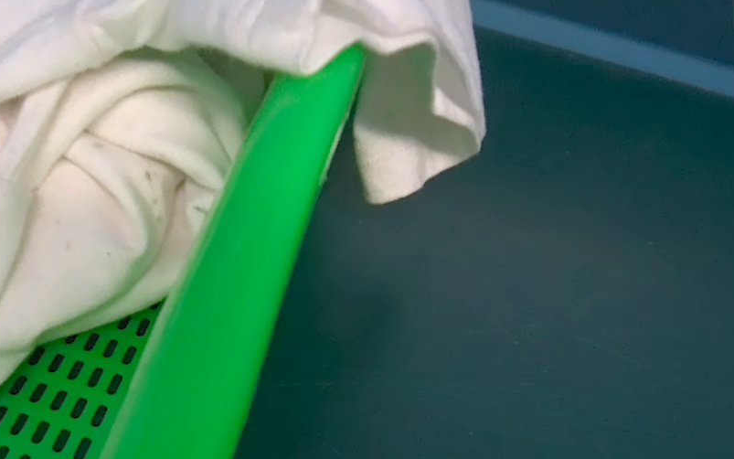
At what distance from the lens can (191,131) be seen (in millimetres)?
172

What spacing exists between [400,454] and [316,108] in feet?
0.352

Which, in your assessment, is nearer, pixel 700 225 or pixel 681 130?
pixel 700 225

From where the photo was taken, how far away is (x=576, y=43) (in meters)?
0.387

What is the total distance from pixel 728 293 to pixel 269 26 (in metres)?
0.225

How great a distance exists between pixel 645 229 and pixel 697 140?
0.083m

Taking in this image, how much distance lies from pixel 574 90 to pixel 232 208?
288 millimetres

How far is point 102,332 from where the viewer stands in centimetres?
17.5

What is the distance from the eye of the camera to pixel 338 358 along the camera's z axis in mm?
205

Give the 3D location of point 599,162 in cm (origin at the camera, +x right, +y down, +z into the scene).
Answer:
(10.3, -2.4, 31.8)

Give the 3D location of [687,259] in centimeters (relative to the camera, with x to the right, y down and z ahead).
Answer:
(12.9, 1.5, 28.4)

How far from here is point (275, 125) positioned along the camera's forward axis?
12.0 cm

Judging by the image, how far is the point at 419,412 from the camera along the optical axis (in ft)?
0.649

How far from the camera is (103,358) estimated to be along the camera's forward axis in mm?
170

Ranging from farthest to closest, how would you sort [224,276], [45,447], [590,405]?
[590,405] → [45,447] → [224,276]

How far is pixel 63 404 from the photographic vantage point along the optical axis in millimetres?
157

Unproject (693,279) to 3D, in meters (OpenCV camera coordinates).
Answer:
(0.128, 0.022, 0.276)

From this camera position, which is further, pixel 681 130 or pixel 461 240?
pixel 681 130

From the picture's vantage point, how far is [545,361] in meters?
0.226

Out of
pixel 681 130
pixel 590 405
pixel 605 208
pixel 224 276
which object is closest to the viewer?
pixel 224 276

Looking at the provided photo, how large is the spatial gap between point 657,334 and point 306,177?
0.612 feet

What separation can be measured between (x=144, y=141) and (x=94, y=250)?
0.104 feet

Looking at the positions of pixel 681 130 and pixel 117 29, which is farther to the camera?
pixel 681 130
